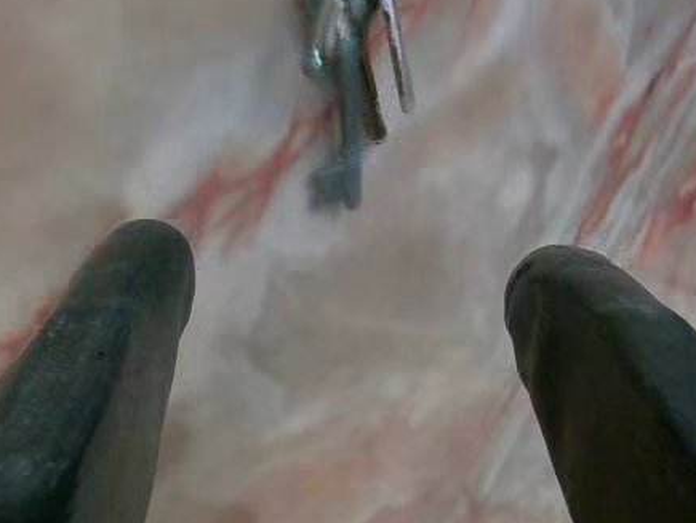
camera depth of point (549, 18):
22.0 cm
point (53, 344)/point (288, 154) farther from lens:
Point (288, 154)
closest between point (658, 109) and point (303, 55):
Point (303, 55)
point (42, 395) depth:
5.9 cm
point (434, 179) range from camera:
21.6 cm
